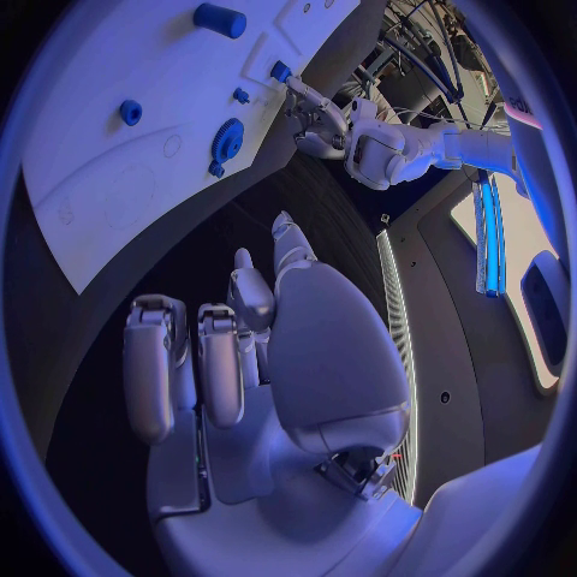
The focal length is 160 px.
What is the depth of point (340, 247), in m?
1.530
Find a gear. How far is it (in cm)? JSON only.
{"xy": [225, 141], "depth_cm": 18.9}
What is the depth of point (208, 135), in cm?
16.4
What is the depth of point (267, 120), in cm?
25.9
